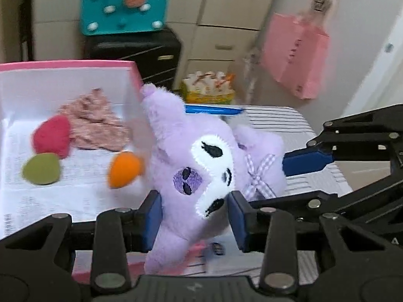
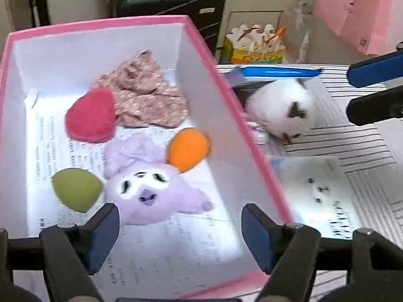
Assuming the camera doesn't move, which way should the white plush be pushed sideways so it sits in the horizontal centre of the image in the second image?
Left.
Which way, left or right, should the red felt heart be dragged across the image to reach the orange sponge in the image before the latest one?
Right.
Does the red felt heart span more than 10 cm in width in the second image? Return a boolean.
False
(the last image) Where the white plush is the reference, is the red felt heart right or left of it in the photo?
Left.
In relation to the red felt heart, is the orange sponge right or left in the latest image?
Right.
